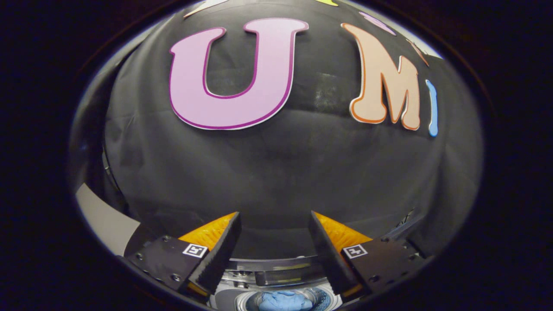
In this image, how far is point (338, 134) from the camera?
25.8 centimetres

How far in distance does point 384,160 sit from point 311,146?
0.214m

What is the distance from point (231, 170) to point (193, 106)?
184mm

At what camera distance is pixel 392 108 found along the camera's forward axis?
0.216 m

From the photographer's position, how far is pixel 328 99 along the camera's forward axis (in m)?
0.222

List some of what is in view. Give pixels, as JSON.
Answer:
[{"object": "blue clothes", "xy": [285, 301]}, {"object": "washing machine", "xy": [276, 277]}]

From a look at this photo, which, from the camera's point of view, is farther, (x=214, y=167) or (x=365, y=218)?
(x=365, y=218)

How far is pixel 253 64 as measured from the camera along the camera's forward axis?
0.193 meters

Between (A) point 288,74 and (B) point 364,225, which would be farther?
(B) point 364,225

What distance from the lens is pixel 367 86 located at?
0.186 m

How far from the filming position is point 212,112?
0.239m

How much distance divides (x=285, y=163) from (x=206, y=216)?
0.324m

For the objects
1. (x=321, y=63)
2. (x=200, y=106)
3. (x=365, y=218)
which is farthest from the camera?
(x=365, y=218)

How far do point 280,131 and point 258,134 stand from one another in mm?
43

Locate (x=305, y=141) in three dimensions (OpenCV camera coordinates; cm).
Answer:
(5.0, -4.3, 26.4)

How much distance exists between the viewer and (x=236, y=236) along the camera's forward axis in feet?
0.388

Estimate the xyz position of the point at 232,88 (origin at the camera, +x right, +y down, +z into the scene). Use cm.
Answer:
(-8.6, -15.2, 21.8)

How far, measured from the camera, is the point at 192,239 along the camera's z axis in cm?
7.7
